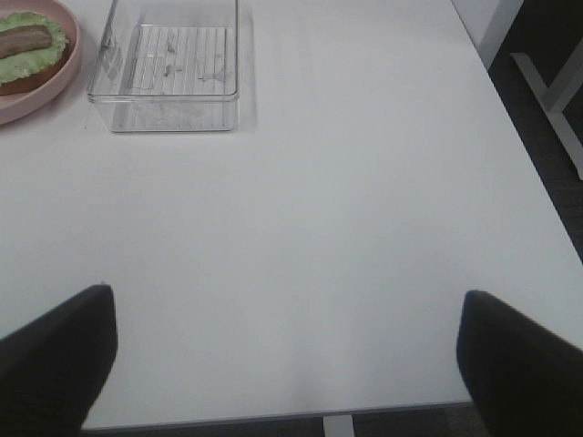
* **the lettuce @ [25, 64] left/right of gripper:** left
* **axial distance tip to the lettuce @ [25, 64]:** 36.8 centimeters
